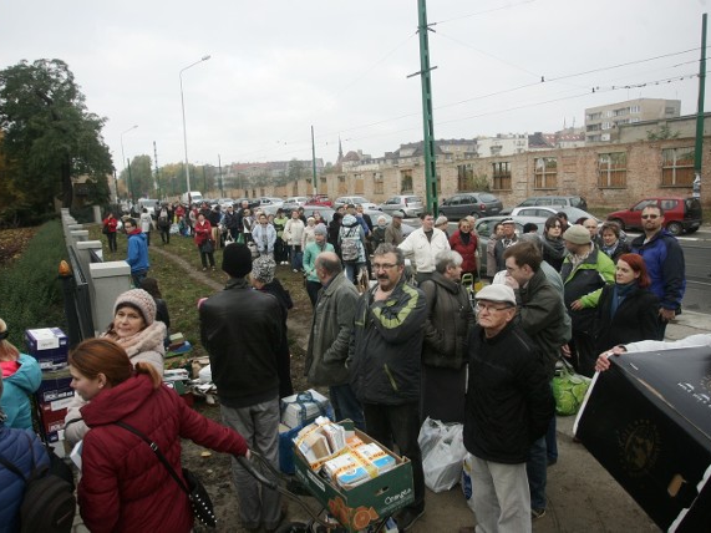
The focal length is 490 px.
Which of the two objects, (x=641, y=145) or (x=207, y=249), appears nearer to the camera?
(x=207, y=249)

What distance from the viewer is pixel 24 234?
21891mm

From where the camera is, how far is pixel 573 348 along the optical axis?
17.6 feet

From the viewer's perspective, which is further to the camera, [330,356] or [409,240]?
[409,240]

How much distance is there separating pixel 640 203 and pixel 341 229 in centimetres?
1669

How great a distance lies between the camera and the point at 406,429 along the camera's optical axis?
3.44 meters

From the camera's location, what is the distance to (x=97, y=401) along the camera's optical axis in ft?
6.99

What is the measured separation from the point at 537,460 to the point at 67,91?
158 feet

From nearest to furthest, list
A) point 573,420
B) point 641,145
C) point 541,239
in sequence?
point 573,420, point 541,239, point 641,145

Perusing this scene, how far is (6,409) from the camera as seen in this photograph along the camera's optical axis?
9.22ft

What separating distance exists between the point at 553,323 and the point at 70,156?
4310 cm

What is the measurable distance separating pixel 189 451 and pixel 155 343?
202cm

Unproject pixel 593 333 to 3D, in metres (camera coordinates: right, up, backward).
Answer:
(2.43, -0.68, -5.04)

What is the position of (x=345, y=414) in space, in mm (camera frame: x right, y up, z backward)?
(-89, -1300, -4296)

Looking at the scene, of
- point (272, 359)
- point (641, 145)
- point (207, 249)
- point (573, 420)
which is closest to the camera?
point (272, 359)

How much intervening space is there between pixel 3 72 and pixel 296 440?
47.8 m

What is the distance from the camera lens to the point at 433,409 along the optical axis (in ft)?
14.3

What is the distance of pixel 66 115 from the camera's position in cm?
3837

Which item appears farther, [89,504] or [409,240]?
[409,240]

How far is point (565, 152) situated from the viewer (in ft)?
107

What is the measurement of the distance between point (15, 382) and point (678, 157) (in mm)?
32417

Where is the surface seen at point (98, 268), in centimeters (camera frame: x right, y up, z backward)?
(-316, -2, -595)

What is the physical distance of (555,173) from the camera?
33.5 meters
